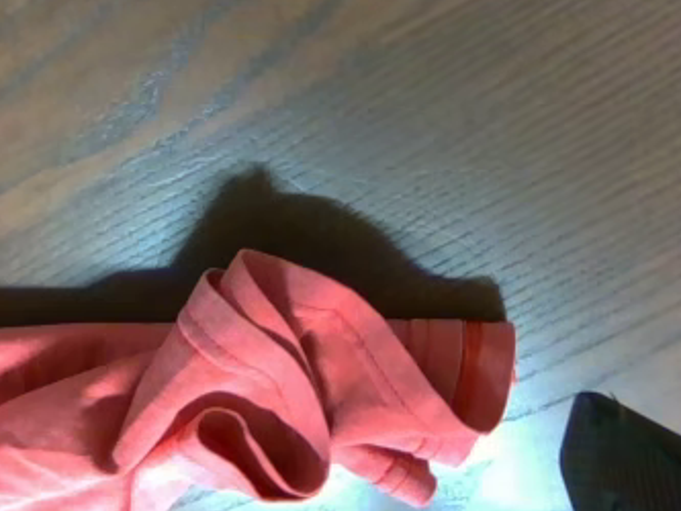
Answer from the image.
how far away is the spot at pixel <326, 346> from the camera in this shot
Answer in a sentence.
The spot at pixel <326, 346> lies at roughly 23.2 centimetres from the camera.

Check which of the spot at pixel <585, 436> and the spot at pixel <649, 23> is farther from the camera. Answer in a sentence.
Looking at the spot at pixel <585, 436> and the spot at pixel <649, 23>, the one further back is the spot at pixel <649, 23>.

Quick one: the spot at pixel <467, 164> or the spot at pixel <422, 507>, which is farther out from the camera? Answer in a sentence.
Of the spot at pixel <422, 507> and the spot at pixel <467, 164>, the one sitting further away is the spot at pixel <422, 507>.

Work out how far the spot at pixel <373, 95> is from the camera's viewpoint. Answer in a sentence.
From the look of it, the spot at pixel <373, 95> is 23.2 centimetres from the camera.

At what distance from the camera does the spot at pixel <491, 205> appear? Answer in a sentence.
Measured from the camera, the spot at pixel <491, 205> is 25.4 centimetres away.

